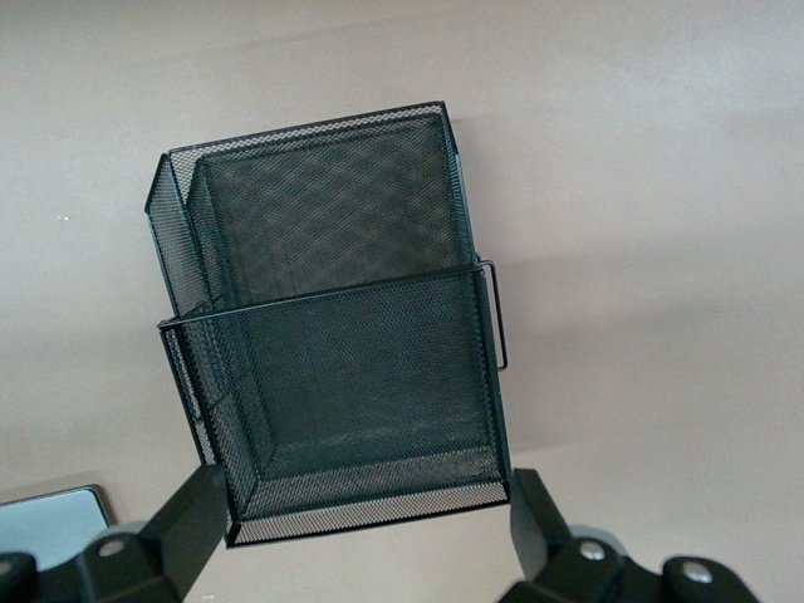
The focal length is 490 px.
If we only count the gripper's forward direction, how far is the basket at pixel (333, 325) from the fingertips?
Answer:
Still 14.1 in.
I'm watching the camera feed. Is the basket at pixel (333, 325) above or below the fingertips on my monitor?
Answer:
In the image, the basket at pixel (333, 325) is above the fingertips.
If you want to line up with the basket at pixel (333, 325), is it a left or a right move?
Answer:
left
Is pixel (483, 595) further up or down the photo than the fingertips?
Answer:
Pixel (483, 595) is further down in the photo.
